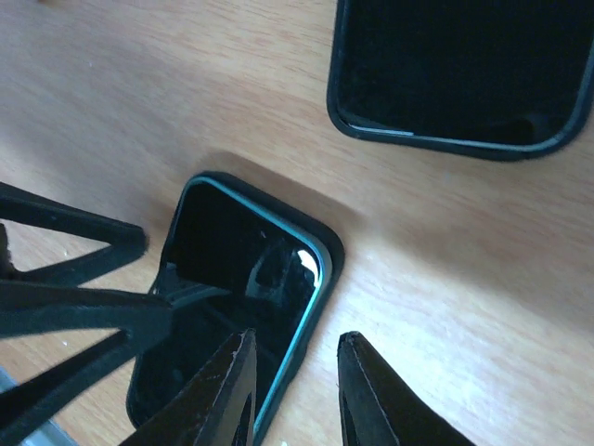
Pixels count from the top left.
The left-right offset of the black phone case at (316, 228) with respect to the end effector is 0.7 cm to the right.
To line the gripper up with the black phone case at (316, 228) in its own frame, it must move 0.8 cm up.
Looking down the gripper's axis, the fingertips are behind the black phone case at (316, 228) by 5.4 cm.
